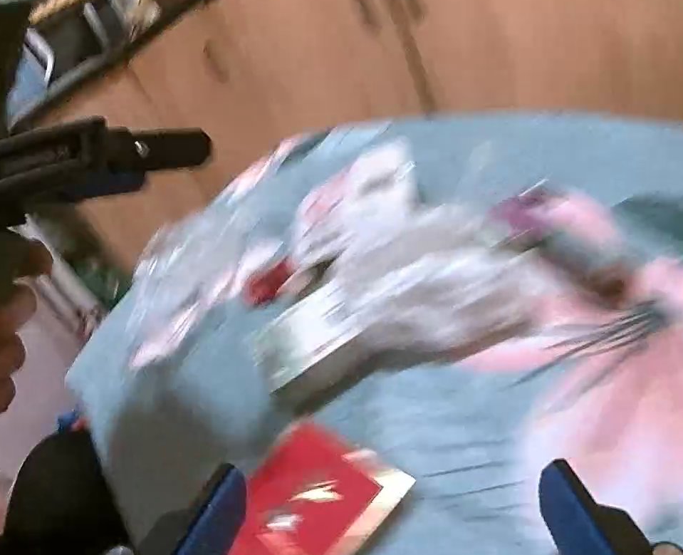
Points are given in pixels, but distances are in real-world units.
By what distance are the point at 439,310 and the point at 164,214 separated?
1.247 m

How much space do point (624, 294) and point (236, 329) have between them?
0.253 meters

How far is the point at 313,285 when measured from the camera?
0.964ft

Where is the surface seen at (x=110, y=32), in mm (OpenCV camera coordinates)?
(-793, -852, 1160)

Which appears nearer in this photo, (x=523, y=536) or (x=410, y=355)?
(x=523, y=536)

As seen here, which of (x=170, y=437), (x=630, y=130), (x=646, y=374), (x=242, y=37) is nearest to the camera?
(x=646, y=374)

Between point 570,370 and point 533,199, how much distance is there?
108mm

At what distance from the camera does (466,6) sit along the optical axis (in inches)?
22.43

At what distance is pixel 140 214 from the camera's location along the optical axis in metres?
1.218

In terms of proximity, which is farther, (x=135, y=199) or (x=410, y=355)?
(x=135, y=199)

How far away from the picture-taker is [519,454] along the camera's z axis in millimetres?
160

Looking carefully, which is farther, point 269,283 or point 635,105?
point 635,105

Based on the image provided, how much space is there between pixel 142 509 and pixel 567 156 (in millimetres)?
388

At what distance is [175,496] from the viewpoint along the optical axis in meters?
0.217

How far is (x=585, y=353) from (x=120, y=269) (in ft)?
4.235

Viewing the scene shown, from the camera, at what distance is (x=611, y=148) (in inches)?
11.24

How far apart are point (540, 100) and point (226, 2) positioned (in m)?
0.649

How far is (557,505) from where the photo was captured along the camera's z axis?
0.089m

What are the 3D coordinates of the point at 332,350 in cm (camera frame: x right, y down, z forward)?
(-0.5, 3.6, 21.9)

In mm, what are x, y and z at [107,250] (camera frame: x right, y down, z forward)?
(-701, -105, 1179)

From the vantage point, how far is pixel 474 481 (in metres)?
0.159

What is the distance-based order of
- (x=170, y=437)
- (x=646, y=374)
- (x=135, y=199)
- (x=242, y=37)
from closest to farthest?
(x=646, y=374)
(x=170, y=437)
(x=242, y=37)
(x=135, y=199)

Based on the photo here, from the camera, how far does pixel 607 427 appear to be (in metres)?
0.149
